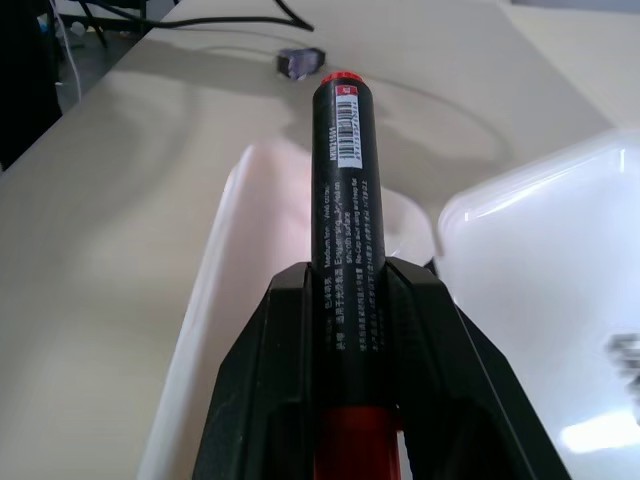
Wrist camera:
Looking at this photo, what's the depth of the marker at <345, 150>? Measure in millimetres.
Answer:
103mm
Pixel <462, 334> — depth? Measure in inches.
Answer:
2.5in
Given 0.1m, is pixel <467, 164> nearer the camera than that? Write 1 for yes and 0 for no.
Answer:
0
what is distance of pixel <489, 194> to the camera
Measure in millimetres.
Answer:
206mm
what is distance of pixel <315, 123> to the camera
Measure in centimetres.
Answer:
11.2cm
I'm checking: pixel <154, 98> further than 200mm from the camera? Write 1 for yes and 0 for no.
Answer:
1
